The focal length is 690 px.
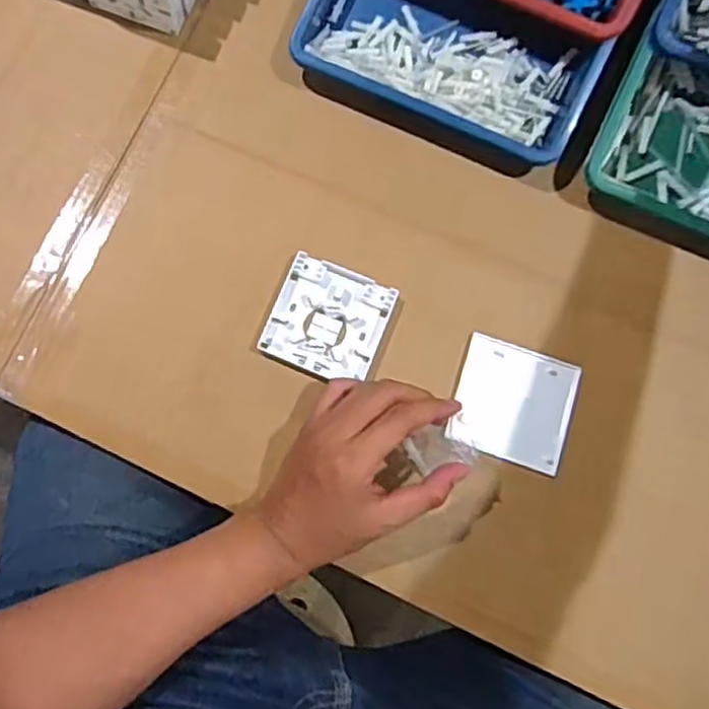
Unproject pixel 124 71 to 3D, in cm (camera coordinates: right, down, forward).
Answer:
(-20.3, -25.0, 56.2)

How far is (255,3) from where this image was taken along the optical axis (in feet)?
1.914

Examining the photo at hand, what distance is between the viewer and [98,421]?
541 mm

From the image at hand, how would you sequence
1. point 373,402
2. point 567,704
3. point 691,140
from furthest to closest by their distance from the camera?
1. point 691,140
2. point 567,704
3. point 373,402

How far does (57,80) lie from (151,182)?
0.427ft

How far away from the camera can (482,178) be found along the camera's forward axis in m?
0.603

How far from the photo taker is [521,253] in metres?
0.590

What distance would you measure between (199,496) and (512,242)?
0.331 meters

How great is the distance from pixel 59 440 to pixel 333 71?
0.376 metres

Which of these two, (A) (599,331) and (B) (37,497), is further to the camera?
(A) (599,331)

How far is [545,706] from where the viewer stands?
20.59 inches

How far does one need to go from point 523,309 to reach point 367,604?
76.4 cm

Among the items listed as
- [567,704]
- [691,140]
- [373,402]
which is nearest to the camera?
[373,402]

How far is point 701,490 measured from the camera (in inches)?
22.27

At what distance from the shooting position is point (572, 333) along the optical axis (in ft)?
1.877

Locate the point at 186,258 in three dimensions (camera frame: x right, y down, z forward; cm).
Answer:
(-14.7, -8.5, 57.4)

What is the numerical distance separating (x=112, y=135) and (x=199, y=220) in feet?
0.345

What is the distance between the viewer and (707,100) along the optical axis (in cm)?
57.9

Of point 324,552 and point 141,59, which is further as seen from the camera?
point 141,59

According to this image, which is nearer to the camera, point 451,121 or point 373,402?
point 373,402

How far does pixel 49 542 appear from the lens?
0.494m

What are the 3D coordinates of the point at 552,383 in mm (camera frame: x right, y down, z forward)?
(148, 19, 560)

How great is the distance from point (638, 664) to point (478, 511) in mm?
148
